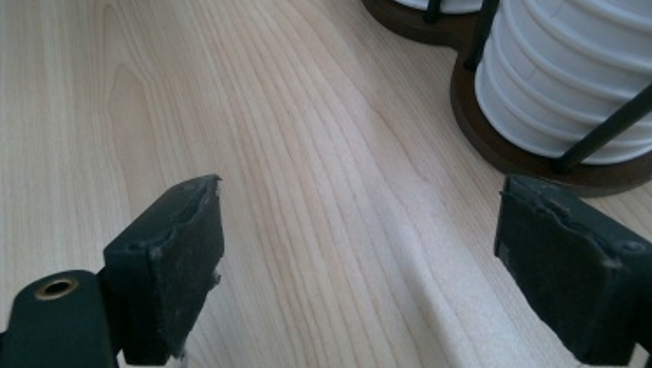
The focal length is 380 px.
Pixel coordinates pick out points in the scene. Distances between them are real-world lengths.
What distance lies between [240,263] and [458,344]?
0.097 m

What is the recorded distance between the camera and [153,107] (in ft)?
0.707

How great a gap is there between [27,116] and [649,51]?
29.3 centimetres

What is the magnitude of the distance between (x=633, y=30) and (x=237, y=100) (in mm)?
172

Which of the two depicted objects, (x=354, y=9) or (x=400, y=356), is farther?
(x=354, y=9)

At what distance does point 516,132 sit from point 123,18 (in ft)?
0.815

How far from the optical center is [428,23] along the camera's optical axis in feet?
0.666

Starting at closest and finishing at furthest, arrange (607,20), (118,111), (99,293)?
(99,293), (607,20), (118,111)

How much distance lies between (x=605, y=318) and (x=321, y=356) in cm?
11.2

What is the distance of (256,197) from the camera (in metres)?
0.186

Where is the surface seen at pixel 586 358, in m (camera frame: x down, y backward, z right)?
(0.032, -0.069, 0.047)

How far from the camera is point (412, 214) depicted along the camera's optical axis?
0.174 m

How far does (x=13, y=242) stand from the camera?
19.1 cm

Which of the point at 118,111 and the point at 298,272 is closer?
the point at 298,272

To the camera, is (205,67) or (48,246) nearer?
(48,246)

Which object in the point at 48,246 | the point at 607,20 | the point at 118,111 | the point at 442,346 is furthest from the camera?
the point at 118,111

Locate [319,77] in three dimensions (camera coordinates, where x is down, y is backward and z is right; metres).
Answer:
(-0.059, -0.211, -0.003)

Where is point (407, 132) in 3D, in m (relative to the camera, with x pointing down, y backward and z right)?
(-0.026, -0.191, 0.041)

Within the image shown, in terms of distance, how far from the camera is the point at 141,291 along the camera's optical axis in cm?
6.5

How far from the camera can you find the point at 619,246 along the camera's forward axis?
0.206ft

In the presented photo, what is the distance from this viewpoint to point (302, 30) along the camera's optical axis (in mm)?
227

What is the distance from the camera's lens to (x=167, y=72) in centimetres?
22.5

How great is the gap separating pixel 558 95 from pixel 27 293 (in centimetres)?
15.7
